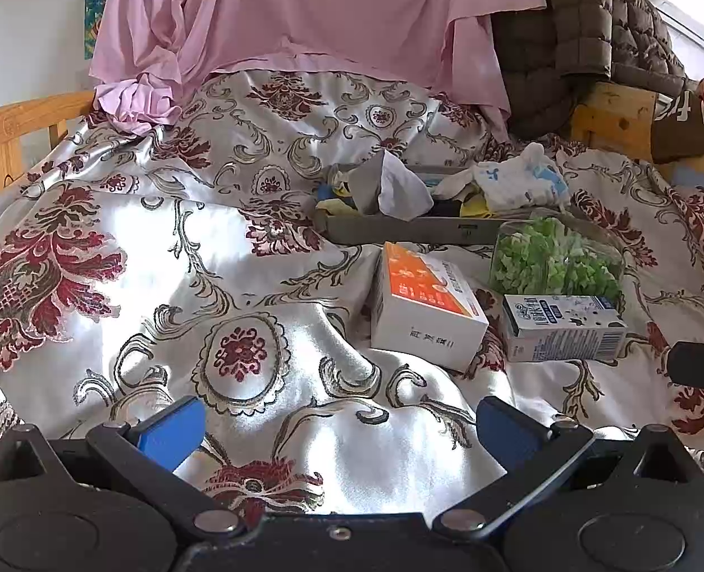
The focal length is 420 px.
Input: Camera distance of the spot at pixel [434, 277]?
Output: Close to 34.9 centimetres.
Input: Estimate the real-world distance between the spot at pixel [434, 277] and the spot at pixel [170, 27].
Output: Estimated: 112.8 centimetres.
Input: How far off is the spot at pixel [215, 147] from whoever took this picture?
Output: About 66.8 centimetres from the camera.
Input: what depth is the spot at pixel [638, 342] at
Output: It's 32.4 centimetres away.
